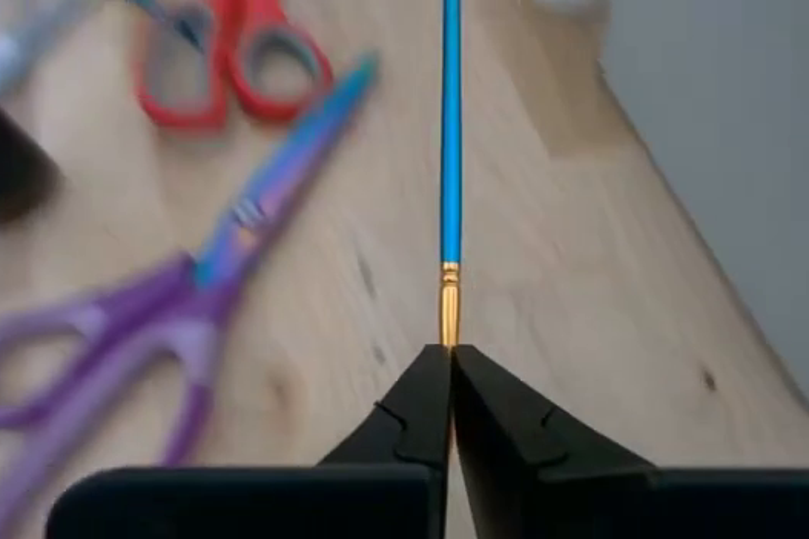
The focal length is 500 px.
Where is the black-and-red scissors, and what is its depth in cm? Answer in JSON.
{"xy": [241, 28], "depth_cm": 20.4}
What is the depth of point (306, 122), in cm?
18.6
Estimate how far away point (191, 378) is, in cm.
14.4
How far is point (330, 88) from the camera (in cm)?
19.7
